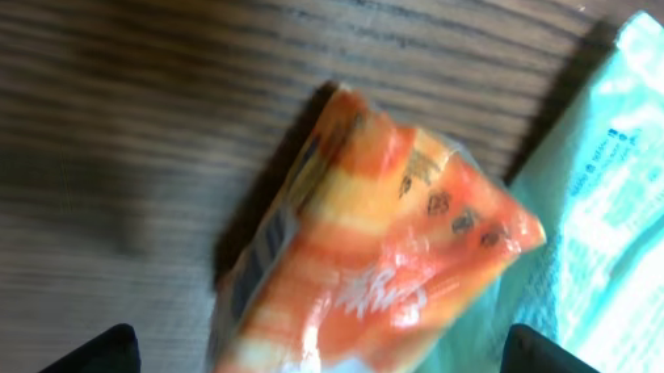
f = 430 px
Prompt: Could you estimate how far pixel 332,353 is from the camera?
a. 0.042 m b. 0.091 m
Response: b

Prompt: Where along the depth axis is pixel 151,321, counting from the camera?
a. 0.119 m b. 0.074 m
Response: a

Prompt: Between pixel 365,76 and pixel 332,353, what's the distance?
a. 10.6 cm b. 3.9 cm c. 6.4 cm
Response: c

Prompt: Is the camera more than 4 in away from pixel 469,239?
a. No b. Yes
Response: a

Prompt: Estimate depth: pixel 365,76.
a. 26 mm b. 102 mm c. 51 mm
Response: b

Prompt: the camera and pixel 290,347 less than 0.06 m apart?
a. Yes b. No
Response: b

